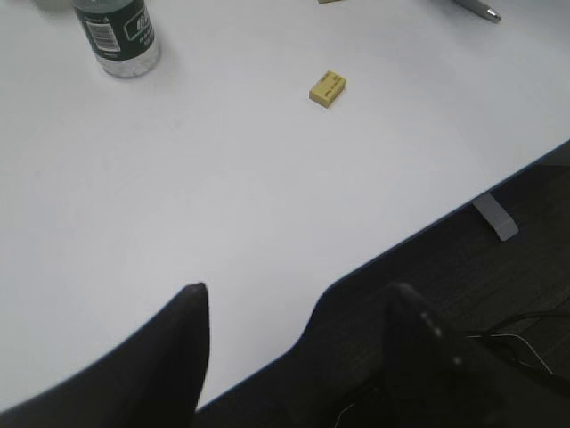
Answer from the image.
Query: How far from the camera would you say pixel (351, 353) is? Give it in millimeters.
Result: Roughly 935 mm from the viewpoint.
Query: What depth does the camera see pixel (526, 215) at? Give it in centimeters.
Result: 109.2 cm, roughly.
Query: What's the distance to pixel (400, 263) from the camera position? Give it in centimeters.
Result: About 102.7 cm.
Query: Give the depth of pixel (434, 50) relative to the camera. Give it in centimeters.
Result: Estimated at 44.1 cm.
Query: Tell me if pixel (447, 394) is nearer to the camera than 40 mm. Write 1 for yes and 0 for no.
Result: 0
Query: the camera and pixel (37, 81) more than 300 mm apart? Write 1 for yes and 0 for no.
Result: 1
